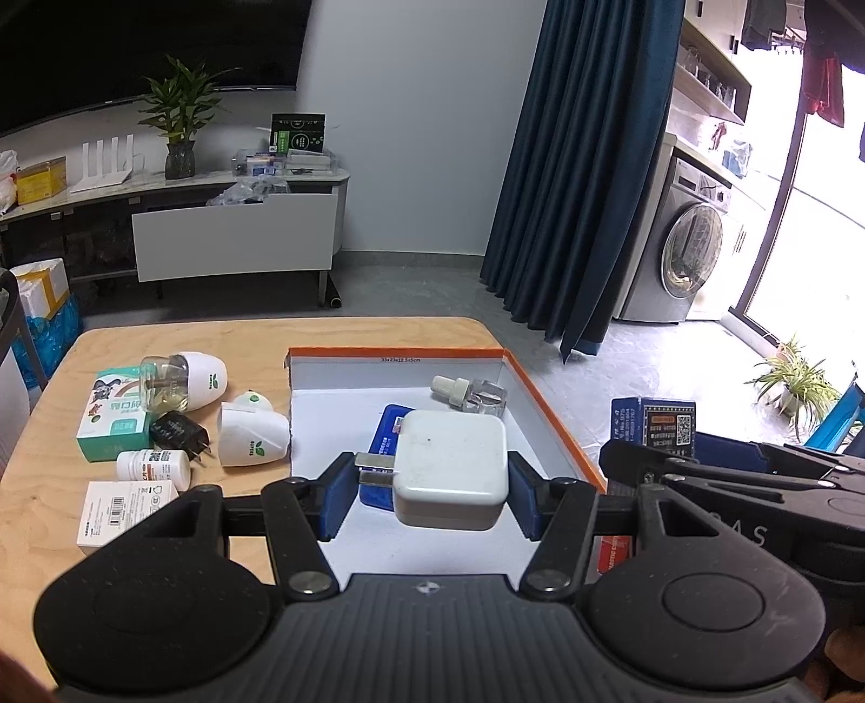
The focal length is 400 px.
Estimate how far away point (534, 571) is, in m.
0.063
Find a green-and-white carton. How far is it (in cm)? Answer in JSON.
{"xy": [111, 413], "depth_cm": 26.5}
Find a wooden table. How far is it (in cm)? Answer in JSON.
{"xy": [260, 338], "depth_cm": 45.3}
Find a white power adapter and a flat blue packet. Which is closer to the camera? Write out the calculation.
White power adapter: pixel (452, 473), depth ≈ 13.0 cm
Flat blue packet: pixel (387, 432), depth ≈ 31.2 cm
Compare the depths: 13.0 < 31.2
Closer to the camera: white power adapter
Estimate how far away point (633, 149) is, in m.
0.922
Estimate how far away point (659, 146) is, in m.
0.908
